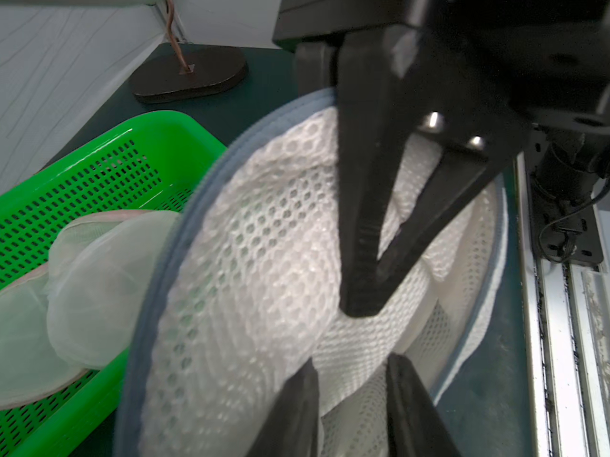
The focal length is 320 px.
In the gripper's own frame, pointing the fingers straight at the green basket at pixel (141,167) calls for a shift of 11.1 inches to the left and 3.0 inches down.
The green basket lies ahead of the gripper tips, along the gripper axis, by 13.0 inches.
